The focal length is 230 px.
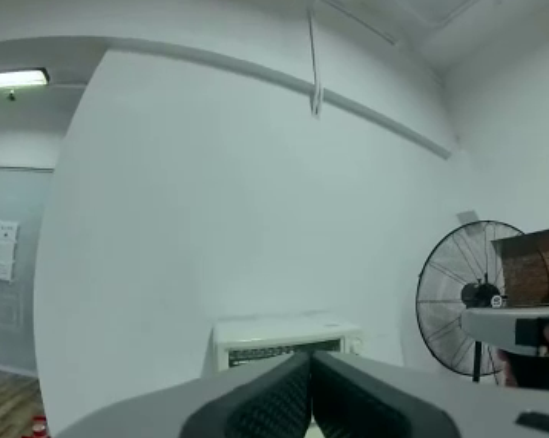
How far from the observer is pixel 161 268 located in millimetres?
714

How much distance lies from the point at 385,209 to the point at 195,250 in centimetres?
93.0

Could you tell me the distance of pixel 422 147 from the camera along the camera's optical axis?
141.7 centimetres

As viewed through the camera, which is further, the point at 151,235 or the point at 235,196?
the point at 235,196

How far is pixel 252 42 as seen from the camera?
39.90 inches

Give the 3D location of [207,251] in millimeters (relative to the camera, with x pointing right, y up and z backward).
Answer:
(-228, -110, -777)

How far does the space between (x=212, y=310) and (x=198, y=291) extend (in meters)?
0.077

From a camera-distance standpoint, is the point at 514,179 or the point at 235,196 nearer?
the point at 235,196

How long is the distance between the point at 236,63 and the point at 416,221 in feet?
4.122

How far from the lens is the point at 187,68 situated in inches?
36.34

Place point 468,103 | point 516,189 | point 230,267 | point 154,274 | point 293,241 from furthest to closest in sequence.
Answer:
point 468,103 → point 516,189 → point 293,241 → point 230,267 → point 154,274

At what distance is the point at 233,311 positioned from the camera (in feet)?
2.474

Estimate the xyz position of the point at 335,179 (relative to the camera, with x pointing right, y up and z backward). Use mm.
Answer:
(278, 185, -1043)

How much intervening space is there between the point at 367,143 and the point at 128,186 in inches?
45.13

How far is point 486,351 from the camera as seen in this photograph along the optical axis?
2.481 ft

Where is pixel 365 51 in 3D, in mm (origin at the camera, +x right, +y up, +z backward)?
(604, 1197, -1365)

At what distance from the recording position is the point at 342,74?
1189 millimetres

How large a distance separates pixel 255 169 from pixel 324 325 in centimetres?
63.1

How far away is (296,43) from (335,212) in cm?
96.9

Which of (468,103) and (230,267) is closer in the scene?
(230,267)

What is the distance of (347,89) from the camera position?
1.162 m

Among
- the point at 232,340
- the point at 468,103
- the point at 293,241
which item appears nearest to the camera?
the point at 232,340

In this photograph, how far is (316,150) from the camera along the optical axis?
104.7 cm
